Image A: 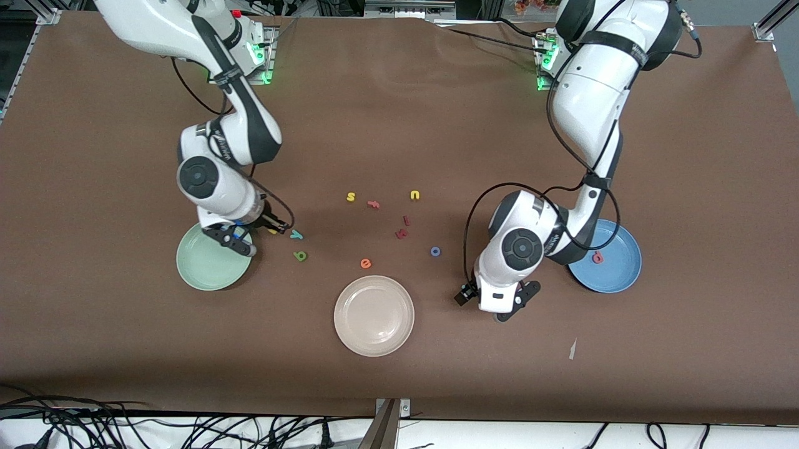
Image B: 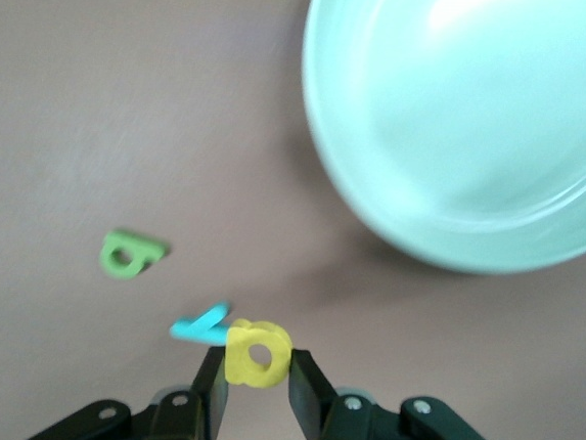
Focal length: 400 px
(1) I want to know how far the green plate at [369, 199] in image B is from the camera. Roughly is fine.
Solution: roughly 193 millimetres
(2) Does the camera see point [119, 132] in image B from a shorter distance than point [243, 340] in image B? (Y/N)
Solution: N
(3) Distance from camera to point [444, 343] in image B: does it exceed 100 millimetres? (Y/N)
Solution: Y
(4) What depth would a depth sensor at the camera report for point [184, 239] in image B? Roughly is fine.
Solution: roughly 222 millimetres
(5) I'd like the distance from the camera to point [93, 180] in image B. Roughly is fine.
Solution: roughly 214 millimetres
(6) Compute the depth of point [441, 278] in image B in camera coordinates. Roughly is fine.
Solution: roughly 228 millimetres
